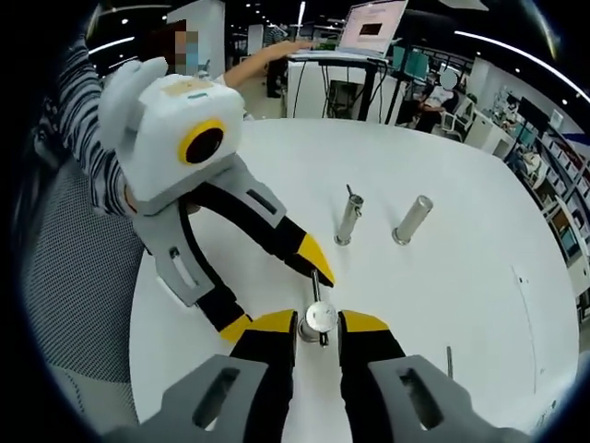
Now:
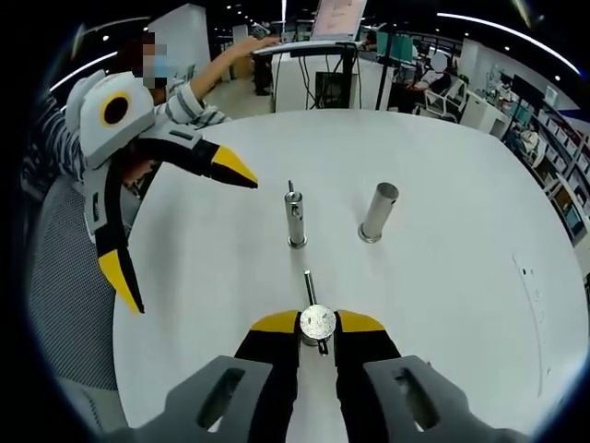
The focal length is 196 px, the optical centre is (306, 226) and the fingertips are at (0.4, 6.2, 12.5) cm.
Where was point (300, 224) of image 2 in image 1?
[352, 223]
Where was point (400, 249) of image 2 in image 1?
[425, 253]
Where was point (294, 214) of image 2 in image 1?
[357, 214]
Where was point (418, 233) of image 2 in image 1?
[439, 241]
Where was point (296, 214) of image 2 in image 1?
[359, 214]
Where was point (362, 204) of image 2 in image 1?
[394, 212]
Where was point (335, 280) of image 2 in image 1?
[371, 275]
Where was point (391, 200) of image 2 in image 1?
[427, 210]
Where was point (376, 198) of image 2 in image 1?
[415, 207]
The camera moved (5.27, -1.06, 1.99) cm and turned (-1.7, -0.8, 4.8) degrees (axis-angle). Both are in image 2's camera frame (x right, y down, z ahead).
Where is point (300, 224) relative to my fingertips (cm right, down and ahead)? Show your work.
Same point in image 1: (352, 223)
Lens distortion: small
Corrected for the turn = (352, 223) rotated by (1.7, 0.8, -4.8) degrees = (354, 213)
Shift in x = 354 - 300 = 54 px
Pixels from centre = 354 - 306 = 48 px
Depth = (focal length × move right - pixels from centre × move ahead) / shift = (196 × 5.27 - 48 × 1.99) / 54 = (1032.92 - 95.52) / 54 = 937.4 / 54 = 17.4 cm
Right of the camera = (x - centre x) × depth / focal length = (300 - 306) × 17.4 / 196 = -0.5 cm
Down from the camera = (y - centre y) × depth / focal length = (224 - 226) × 17.4 / 196 = -0.2 cm
Offset = (right, down, depth) - fingertips = (-0.5, -0.2, 17.4) - (0.4, 6.2, 12.5) = (-0.9, -6.4, 4.9) cm
Between the fingers? no
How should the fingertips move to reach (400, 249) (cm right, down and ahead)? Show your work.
Same point in image 1: (425, 253)
Lens distortion: too large to triangulate
Depth by eye ≈ 19.0 cm
Right of the camera ≈ 9.9 cm
Down from the camera ≈ 2.5 cm
Offset = (right, down, depth) - fingertips = (9.9, 2.5, 19.0) - (0.4, 6.2, 12.5) = (9.5, -3.7, 6.5) cm
Between the fingers? no
